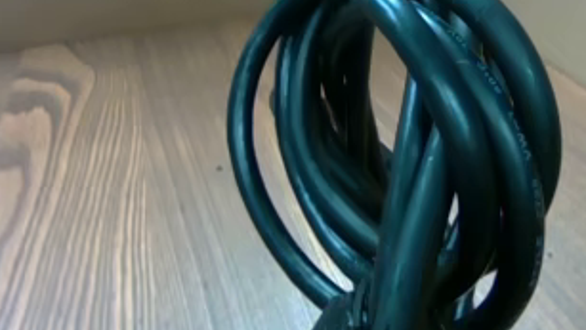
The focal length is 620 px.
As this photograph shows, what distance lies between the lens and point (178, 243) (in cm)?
53.6

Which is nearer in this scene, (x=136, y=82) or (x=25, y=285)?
(x=25, y=285)

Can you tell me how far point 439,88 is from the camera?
0.264ft

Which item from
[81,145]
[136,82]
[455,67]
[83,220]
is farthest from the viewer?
[136,82]

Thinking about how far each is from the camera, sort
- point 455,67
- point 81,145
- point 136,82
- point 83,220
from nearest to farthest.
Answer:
point 455,67 < point 83,220 < point 81,145 < point 136,82

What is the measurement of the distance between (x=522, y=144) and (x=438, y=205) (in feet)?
0.047

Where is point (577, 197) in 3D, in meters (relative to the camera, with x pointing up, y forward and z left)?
(-0.030, 0.527, -0.254)

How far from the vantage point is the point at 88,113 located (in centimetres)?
74.0

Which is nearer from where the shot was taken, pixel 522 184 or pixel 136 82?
pixel 522 184

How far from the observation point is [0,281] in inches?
20.49

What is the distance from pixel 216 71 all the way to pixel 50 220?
30.4 cm

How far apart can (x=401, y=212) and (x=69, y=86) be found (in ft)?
2.558

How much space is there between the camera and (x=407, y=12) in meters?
0.085

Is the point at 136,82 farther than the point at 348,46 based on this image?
Yes

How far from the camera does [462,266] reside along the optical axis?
0.293 feet

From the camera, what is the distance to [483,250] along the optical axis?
0.087m

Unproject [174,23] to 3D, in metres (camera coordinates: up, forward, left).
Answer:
(0.215, 0.956, 0.176)

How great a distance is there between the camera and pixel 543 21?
74.6 cm

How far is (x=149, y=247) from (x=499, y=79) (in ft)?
1.573

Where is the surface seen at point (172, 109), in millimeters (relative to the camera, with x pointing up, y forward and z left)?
(65, 732, 134)

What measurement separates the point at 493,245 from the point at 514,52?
0.091ft

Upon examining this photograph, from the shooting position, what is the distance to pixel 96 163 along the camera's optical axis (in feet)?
2.136

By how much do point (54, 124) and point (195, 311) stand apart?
0.354 m
